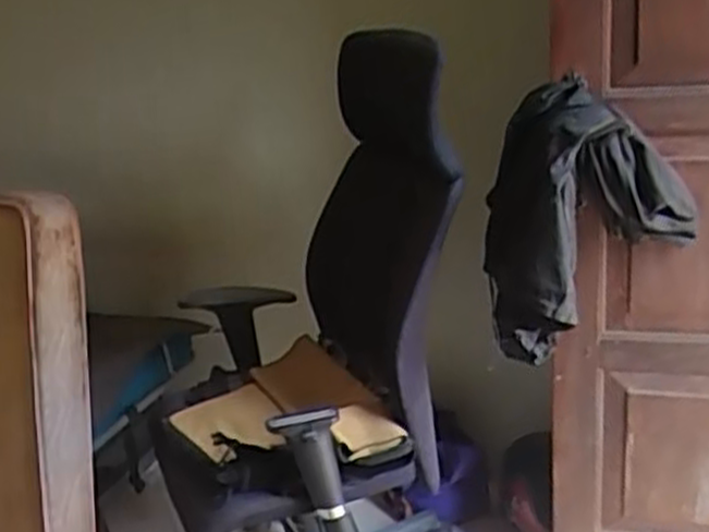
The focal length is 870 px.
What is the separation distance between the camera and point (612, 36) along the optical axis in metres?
1.517

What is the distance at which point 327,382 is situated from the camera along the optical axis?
1.868m

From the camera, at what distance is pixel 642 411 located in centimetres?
171.8

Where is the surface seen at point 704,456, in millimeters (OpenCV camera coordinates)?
(687, 373, 1711)

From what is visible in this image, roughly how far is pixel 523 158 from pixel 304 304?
0.666m

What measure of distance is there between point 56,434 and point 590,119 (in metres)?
1.154

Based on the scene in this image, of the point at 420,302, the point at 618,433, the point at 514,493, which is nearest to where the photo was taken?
the point at 420,302

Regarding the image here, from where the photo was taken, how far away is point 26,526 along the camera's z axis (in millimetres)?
1785

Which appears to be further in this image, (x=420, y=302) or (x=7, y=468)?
(x=7, y=468)

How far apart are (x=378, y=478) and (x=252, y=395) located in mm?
396

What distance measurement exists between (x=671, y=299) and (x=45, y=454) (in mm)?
1220

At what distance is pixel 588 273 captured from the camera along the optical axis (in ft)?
5.335

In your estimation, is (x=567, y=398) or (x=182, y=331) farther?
(x=182, y=331)

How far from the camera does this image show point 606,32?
152.6cm

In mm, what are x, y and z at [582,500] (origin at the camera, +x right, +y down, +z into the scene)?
(480, 495, 1837)

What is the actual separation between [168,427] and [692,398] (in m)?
1.045

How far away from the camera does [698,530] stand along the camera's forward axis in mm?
1764

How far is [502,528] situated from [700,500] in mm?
507

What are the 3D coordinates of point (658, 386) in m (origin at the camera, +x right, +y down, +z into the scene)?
(0.590, 0.234, 1.692)

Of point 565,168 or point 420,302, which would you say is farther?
point 420,302

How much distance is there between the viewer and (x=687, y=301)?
161.7cm

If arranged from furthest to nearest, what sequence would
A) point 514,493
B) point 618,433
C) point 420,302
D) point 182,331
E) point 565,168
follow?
point 182,331
point 514,493
point 618,433
point 420,302
point 565,168

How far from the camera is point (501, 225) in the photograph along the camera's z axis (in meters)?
1.625
